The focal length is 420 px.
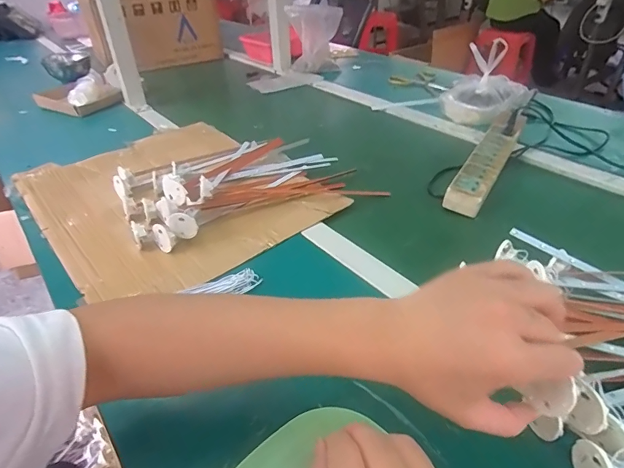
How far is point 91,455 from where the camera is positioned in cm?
85.5

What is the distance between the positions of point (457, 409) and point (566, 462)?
0.127 meters

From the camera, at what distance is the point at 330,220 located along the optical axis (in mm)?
607

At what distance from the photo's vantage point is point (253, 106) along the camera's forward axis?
43.63 inches

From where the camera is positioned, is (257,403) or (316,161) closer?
(257,403)

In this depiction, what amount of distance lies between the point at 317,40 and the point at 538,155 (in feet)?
2.446

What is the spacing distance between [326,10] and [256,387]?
111.4 cm

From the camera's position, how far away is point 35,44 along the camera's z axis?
1.880 metres

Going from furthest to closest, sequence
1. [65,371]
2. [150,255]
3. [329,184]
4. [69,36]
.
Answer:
[69,36] > [329,184] > [150,255] > [65,371]

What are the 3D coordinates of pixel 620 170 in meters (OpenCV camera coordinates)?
(0.513, -0.106, 0.706)

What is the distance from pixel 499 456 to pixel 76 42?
7.111ft

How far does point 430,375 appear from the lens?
0.846 feet

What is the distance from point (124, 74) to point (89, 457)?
891 mm

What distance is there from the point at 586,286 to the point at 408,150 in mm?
434

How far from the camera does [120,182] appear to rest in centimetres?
65.4

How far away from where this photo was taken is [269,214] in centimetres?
61.0

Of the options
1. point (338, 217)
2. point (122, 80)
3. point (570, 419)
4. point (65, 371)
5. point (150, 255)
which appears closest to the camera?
point (65, 371)

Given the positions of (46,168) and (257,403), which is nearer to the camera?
(257,403)

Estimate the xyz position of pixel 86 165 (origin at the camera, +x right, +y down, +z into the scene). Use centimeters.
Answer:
(-41.7, -12.7, 76.9)

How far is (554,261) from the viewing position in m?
0.476

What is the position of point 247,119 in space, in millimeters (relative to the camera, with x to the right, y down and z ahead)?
(-169, -301, 1102)

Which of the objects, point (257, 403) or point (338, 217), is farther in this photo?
point (338, 217)

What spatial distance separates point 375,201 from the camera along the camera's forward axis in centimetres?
64.7
